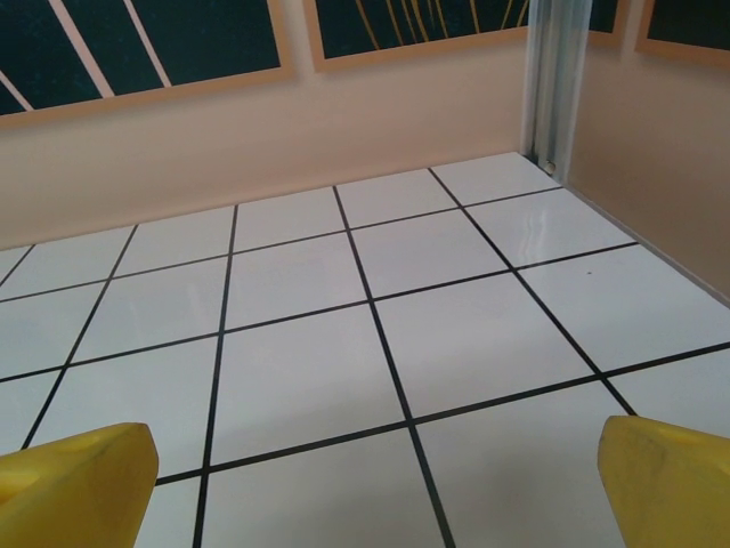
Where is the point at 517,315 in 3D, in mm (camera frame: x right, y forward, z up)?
(92, 270, -22)

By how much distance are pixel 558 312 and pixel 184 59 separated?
0.390 m

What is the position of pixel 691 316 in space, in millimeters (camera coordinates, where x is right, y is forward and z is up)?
(184, 252, -21)

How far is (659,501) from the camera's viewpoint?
75mm

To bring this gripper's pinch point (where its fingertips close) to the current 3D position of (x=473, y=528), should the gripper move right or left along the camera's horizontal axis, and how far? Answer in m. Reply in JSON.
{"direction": "right", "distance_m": 0.041}

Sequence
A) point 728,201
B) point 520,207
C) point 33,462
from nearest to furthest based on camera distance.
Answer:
1. point 33,462
2. point 728,201
3. point 520,207

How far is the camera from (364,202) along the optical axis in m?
0.421

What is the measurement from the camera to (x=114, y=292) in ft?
1.144

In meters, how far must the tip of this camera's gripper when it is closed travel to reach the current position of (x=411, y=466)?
0.120

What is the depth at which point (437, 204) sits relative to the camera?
0.399 m

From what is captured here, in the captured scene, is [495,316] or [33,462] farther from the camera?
[495,316]

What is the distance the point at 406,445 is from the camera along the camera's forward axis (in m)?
0.209

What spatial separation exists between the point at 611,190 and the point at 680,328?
0.723ft

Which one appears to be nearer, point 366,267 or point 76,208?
point 366,267

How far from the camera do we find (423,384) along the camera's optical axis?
238 mm

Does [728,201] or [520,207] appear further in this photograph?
[520,207]

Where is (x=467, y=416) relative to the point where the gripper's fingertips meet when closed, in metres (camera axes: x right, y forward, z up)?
(0.048, 0.125, -0.032)

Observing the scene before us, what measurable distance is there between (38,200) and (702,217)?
1.962 feet

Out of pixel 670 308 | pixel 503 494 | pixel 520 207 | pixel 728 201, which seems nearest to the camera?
pixel 503 494

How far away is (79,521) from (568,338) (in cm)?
24.0

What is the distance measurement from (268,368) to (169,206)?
0.300 m

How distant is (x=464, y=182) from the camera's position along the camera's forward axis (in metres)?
0.431

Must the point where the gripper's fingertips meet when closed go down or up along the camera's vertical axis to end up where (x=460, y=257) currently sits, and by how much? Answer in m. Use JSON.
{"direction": "up", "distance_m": 0.050}

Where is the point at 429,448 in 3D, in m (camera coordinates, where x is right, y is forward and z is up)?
(0.030, 0.207, -0.078)

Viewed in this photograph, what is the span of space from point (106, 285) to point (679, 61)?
47.2cm

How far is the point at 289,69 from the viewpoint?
436mm

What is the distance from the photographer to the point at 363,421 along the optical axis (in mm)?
223
